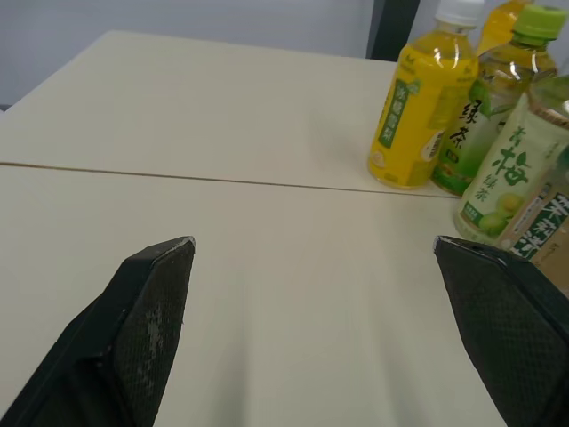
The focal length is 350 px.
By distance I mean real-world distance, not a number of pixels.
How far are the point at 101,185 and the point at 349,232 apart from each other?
20.1 centimetres

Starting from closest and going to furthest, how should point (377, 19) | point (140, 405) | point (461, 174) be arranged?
point (140, 405), point (461, 174), point (377, 19)

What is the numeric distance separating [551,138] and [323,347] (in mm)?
193

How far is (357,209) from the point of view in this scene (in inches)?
11.68

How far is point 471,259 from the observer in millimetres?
84

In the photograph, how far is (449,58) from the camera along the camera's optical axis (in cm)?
25.4

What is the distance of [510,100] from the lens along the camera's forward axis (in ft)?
0.886

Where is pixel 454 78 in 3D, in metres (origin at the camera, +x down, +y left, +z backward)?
(-0.101, -0.123, -0.257)

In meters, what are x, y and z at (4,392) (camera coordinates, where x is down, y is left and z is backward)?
(0.082, 0.130, -0.159)

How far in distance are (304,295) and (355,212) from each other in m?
0.102

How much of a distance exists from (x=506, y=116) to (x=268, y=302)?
9.30 inches

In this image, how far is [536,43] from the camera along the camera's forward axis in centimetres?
25.5

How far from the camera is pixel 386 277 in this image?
23.9 cm

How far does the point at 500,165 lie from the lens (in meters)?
0.253

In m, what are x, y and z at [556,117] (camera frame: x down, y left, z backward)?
(-0.060, -0.165, -0.214)

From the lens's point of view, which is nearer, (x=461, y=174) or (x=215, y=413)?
(x=215, y=413)

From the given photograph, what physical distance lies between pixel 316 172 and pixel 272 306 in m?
0.160

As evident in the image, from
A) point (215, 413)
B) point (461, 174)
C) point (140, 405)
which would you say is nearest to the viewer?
point (140, 405)

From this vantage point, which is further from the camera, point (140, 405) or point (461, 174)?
point (461, 174)

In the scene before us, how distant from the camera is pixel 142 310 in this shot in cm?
6.6

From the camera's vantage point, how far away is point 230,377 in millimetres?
175

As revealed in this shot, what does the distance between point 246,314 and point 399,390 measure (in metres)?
0.091

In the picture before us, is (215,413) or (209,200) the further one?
(209,200)
